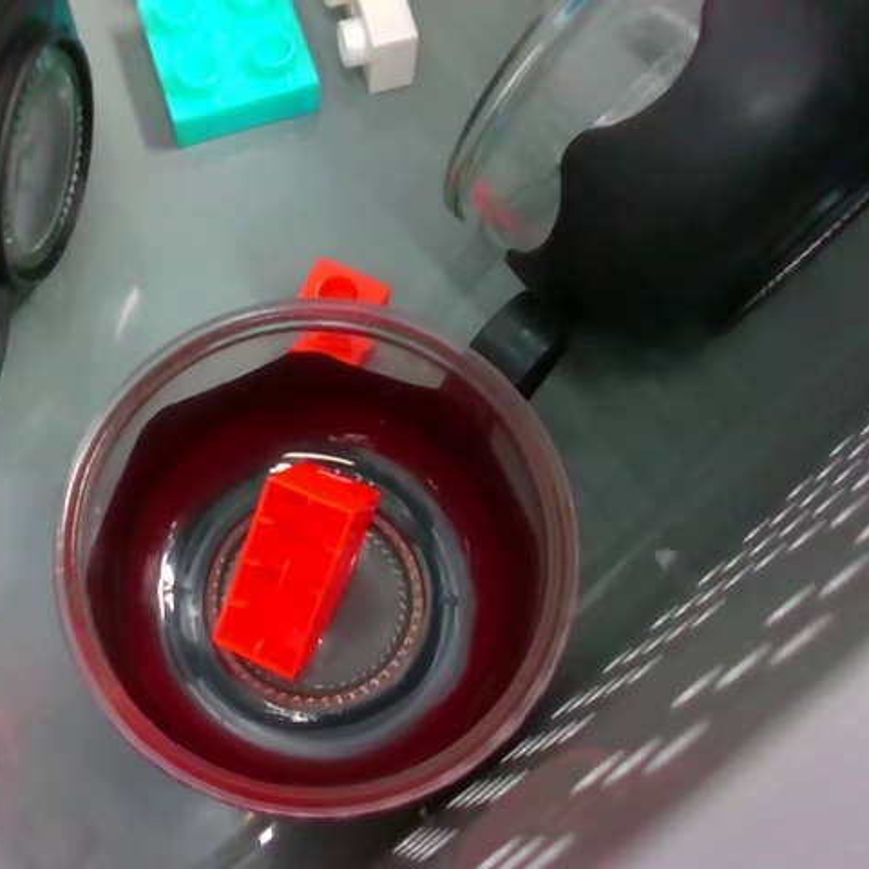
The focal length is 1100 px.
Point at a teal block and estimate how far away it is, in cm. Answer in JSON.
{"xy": [234, 64], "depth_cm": 22.7}
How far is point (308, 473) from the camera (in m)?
0.191
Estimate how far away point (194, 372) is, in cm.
17.7
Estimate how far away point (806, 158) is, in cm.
16.1
